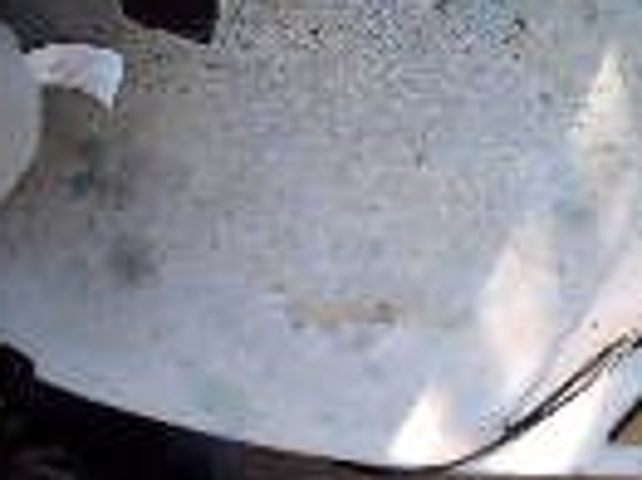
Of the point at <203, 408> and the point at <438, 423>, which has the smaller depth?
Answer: The nearer one is the point at <203, 408>.
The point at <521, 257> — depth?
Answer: I'd estimate 0.200 m.
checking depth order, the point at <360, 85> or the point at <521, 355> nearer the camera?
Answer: Should be the point at <360, 85>.
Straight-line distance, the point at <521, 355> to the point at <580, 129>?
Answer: Somewhere around 0.165 m.
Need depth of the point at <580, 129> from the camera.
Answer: 0.172 m.
